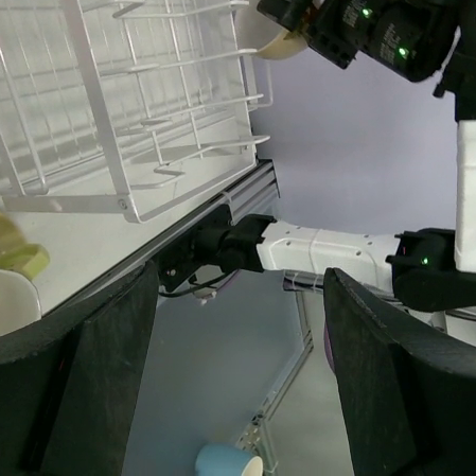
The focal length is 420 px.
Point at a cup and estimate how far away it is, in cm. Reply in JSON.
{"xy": [216, 459], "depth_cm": 74.0}
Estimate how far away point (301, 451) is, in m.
1.43
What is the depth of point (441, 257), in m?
0.48
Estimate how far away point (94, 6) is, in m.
0.51
